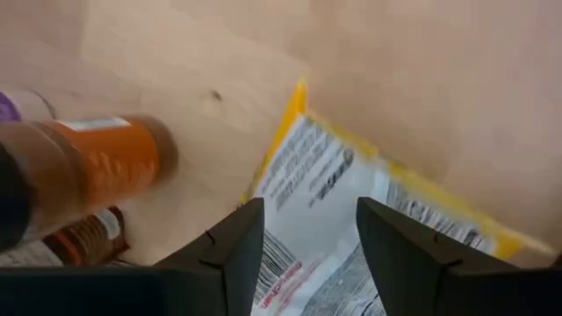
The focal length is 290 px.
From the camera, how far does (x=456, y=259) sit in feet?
0.20

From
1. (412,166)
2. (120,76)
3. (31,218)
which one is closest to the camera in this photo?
(31,218)

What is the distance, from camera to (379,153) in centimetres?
14.7

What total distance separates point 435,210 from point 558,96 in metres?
0.08

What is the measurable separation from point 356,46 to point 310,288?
0.12 m

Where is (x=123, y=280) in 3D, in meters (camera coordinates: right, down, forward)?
(-0.020, 0.015, 0.035)

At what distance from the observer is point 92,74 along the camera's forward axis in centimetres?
17.1

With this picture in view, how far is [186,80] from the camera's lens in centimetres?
16.1

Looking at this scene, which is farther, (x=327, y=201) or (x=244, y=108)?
(x=244, y=108)

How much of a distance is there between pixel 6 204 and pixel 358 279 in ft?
0.43

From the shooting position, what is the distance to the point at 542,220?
0.14 metres

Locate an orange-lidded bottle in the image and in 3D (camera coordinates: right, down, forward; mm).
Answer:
[97,162], at (-79, 1, 120)

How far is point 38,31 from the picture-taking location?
0.17 metres

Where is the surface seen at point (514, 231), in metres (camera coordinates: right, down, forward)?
(0.118, 0.037, 0.142)

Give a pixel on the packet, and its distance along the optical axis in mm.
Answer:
(338, 215), 120 mm

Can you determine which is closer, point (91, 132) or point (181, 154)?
point (91, 132)

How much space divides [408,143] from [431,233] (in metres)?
0.08

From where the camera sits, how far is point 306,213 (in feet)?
0.40

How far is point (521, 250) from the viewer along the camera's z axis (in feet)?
0.47
